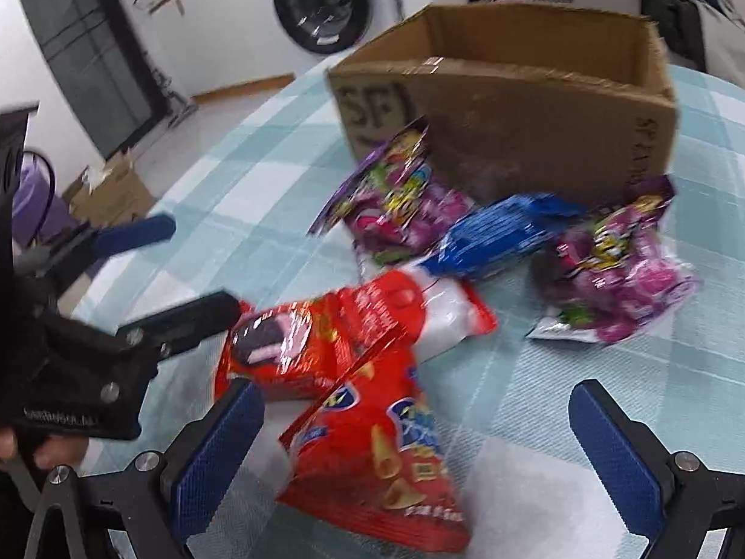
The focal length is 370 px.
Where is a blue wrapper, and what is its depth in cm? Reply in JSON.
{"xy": [511, 228], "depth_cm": 18.0}
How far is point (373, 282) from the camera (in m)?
0.212
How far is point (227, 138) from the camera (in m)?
0.460
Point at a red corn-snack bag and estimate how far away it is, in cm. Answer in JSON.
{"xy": [367, 455], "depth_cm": 13.0}
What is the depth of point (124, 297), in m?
0.305
